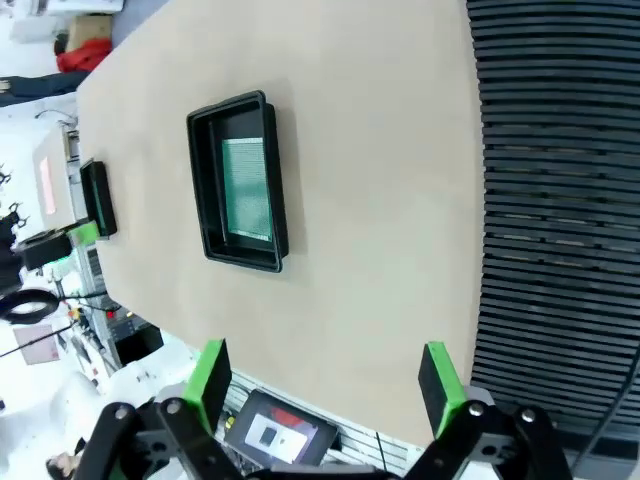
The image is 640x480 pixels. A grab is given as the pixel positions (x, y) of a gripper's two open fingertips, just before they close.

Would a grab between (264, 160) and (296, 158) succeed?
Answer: Yes

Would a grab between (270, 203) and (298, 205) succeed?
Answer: Yes

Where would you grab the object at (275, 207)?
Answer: [[259, 239], [278, 277]]

